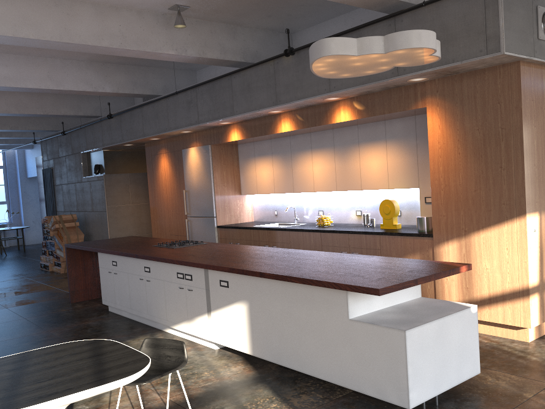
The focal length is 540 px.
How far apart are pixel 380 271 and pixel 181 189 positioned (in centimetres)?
662

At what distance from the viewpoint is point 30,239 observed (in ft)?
68.3

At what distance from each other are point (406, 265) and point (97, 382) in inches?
113

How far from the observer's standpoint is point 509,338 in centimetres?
535

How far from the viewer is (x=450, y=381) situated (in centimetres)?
398

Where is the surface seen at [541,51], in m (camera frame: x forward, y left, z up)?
(5.05, -2.55, 1.45)

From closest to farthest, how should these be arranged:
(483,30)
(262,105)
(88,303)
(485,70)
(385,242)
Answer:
(483,30) < (485,70) < (385,242) < (262,105) < (88,303)

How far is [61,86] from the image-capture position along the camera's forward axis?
912cm

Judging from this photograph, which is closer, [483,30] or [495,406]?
[495,406]

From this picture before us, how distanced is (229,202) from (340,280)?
5.74m

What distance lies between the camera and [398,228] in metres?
6.74

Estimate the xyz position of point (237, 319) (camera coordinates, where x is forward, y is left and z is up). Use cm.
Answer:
(530, 34, -112)

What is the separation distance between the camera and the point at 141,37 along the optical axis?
6.87 metres

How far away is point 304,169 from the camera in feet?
27.5

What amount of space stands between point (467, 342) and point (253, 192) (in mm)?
5789

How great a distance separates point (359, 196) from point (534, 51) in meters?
3.35

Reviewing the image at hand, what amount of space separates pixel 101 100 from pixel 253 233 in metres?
5.94

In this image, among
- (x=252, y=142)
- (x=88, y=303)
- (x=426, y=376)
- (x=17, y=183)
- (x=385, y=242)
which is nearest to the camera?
(x=426, y=376)

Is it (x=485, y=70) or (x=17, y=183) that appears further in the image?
(x=17, y=183)

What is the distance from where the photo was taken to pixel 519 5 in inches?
189

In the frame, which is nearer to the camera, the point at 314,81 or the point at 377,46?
the point at 377,46

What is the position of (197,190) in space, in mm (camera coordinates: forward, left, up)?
(9750, 1333, 244)

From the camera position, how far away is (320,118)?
7.21m
